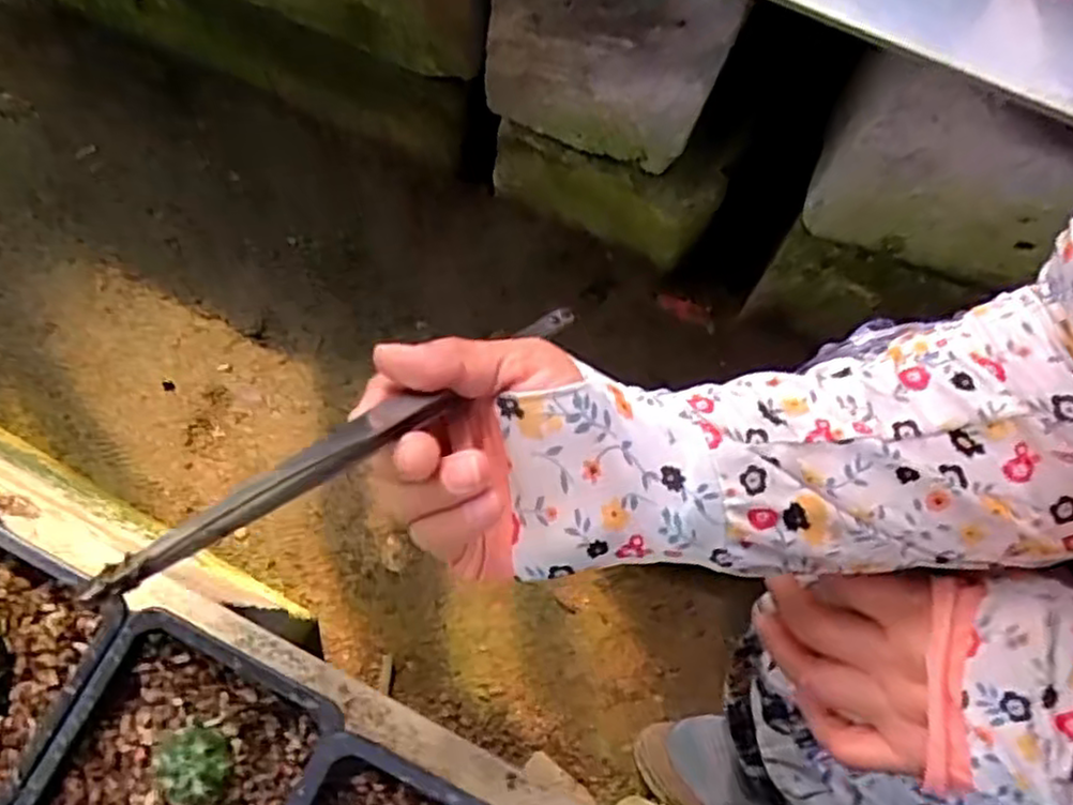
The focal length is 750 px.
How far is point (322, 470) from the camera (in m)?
0.283
